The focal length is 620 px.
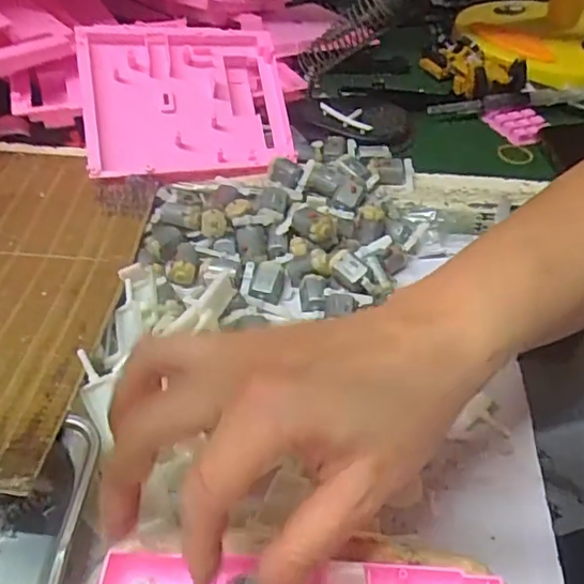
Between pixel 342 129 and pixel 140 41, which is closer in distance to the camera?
pixel 140 41

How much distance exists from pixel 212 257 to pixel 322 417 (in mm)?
231

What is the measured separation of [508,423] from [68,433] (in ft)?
0.774

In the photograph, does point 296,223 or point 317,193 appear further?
point 317,193

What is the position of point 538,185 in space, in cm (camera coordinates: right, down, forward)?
(19.8, -8.6, 49.7)

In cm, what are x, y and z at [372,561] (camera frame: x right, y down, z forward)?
(3.3, 11.1, 25.5)

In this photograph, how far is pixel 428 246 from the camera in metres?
0.452

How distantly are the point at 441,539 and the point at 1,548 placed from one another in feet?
0.696

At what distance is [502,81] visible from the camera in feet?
1.965

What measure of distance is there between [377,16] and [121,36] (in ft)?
0.670

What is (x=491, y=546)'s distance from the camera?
0.304 meters

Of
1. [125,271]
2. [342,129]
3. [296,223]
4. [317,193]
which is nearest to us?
[125,271]

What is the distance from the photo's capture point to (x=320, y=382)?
0.207 m

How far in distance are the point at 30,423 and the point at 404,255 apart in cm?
26.4

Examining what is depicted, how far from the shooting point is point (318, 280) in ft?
1.337

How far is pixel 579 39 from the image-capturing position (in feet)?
2.208

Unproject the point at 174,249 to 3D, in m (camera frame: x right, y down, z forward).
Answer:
(-0.083, -0.030, 0.438)

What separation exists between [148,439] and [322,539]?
71 millimetres

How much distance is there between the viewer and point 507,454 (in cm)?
34.0

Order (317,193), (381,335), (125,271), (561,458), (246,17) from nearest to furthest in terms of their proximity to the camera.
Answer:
1. (381,335)
2. (125,271)
3. (317,193)
4. (246,17)
5. (561,458)

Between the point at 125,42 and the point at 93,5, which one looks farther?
the point at 93,5

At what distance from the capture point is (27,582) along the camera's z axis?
0.932 ft

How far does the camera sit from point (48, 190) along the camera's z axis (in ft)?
1.483
